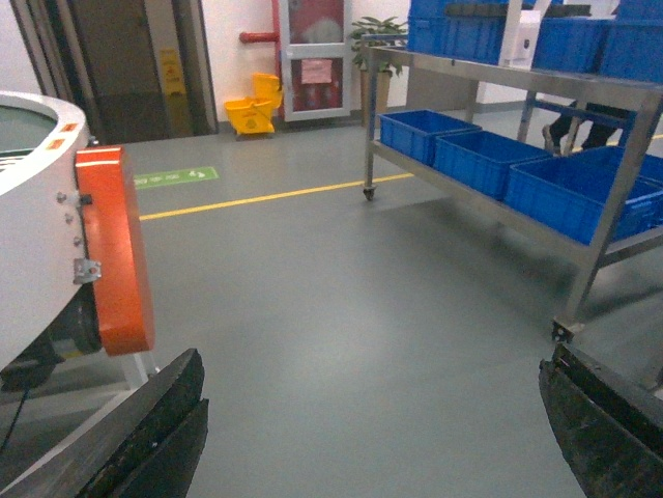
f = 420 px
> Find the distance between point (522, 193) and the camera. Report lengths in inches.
63.4
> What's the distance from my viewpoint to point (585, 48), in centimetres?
149.5
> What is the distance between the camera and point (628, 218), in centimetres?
140.4
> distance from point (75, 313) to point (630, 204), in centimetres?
160.7
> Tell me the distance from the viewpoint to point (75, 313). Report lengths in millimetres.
842
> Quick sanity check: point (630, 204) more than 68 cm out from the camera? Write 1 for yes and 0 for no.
1
